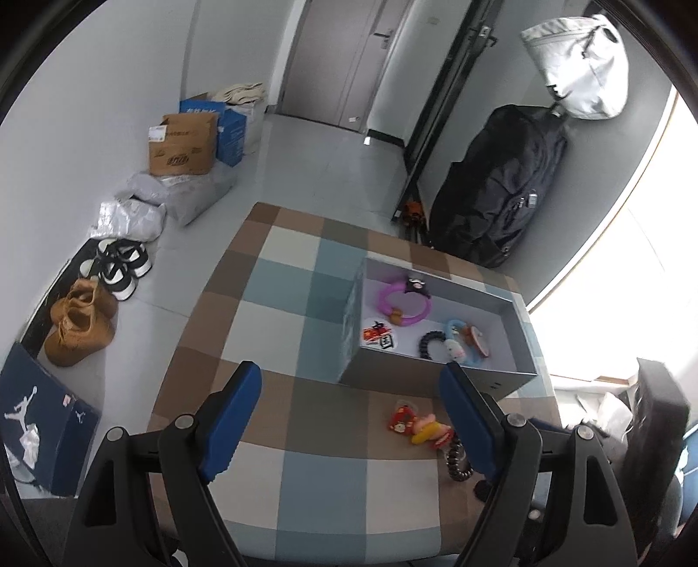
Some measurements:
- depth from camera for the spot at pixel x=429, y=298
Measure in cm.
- 24.1 cm
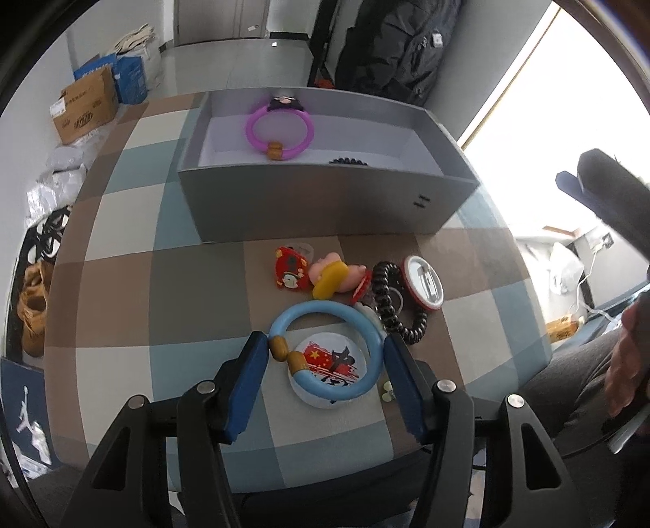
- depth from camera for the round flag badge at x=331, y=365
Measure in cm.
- 12.7 cm
